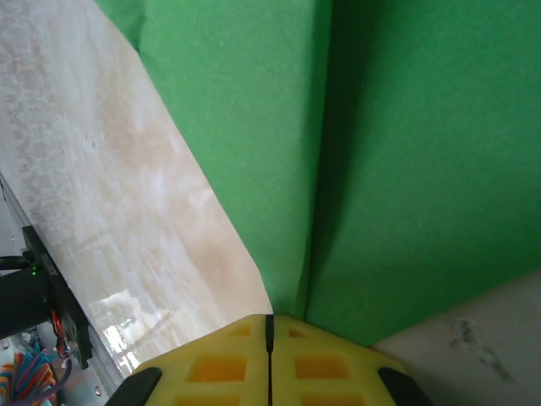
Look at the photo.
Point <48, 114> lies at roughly 0.225 meters from the camera.
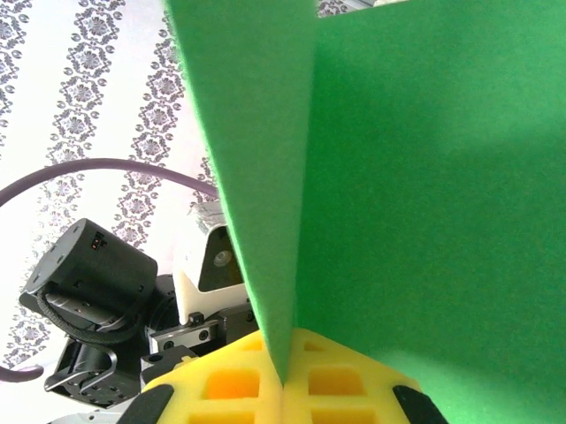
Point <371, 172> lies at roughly 0.103 meters from the camera.
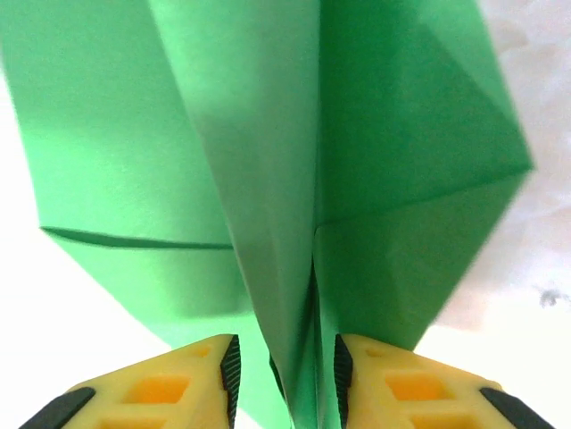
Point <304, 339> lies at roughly 0.098 meters from the camera.
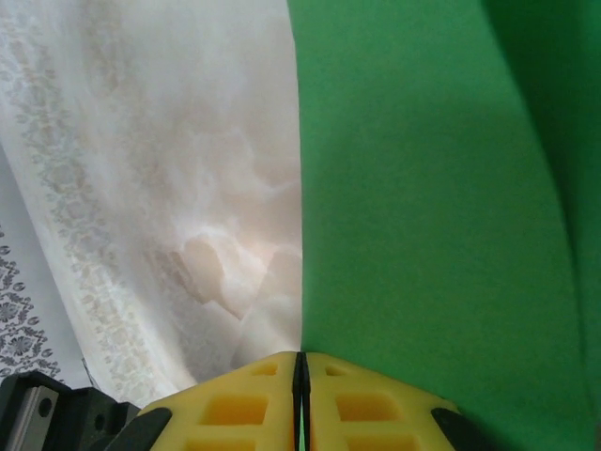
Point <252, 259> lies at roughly 0.102 meters from the camera.
